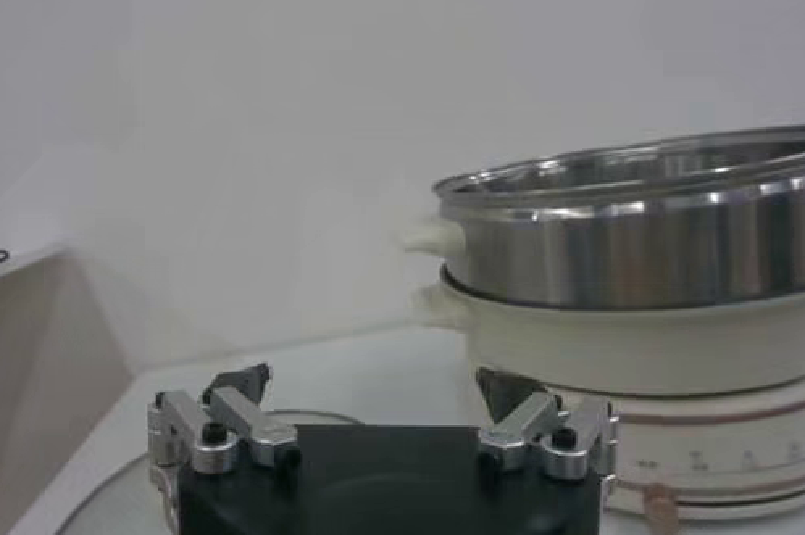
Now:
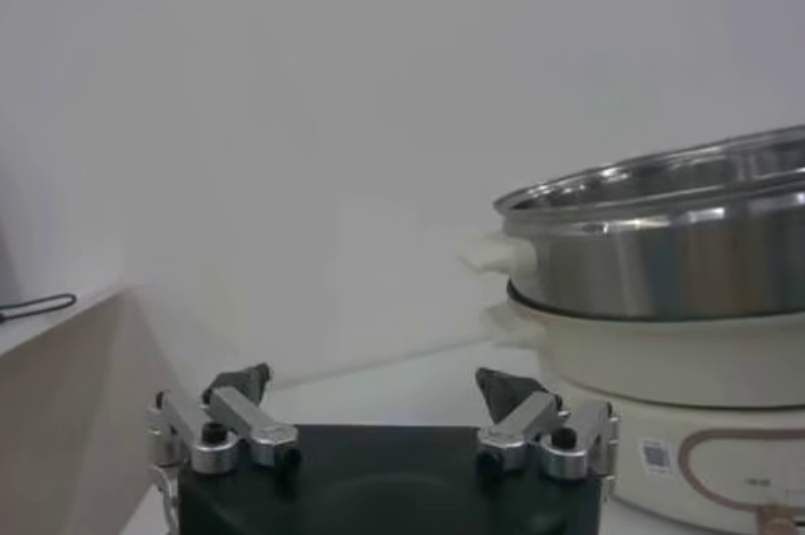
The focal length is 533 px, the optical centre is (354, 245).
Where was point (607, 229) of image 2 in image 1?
[536, 217]
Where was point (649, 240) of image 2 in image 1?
[574, 230]
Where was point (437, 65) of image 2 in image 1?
[399, 45]
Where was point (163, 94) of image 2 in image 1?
[116, 50]
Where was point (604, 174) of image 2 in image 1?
[543, 166]
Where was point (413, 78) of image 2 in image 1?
[374, 56]
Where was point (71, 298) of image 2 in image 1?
[4, 255]
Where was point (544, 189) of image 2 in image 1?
[485, 176]
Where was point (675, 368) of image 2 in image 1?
[587, 354]
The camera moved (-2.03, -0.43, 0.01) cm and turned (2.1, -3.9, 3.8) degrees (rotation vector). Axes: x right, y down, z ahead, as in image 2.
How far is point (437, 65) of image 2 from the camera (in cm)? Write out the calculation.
Match in image 1: (399, 45)
Lens distortion: small
Without the rotation = (399, 45) rotated by (-2.1, 3.9, -3.8) degrees = (422, 62)
Parallax in x = 422 - 437 = -15 px
Pixels from centre = 422 - 354 = 68 px
Depth = (focal length * move right - pixels from centre * move ahead) / parallax = (533 * (-2.03) - 68 * 0.01) / (-15) = (-1081.99 - 0.68) / (-15) = -1082.67 / (-15) = 72.2 cm
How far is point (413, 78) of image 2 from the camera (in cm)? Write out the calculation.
Match in image 1: (374, 56)
Lens distortion: small
Without the rotation = (374, 56) rotated by (-2.1, 3.9, -3.8) degrees = (398, 75)
Parallax in x = 398 - 413 = -15 px
Pixels from centre = 398 - 354 = 44 px
Depth = (focal length * move right - pixels from centre * move ahead) / parallax = (533 * (-2.03) - 44 * 0.01) / (-15) = (-1081.99 - 0.44) / (-15) = -1082.43 / (-15) = 72.2 cm
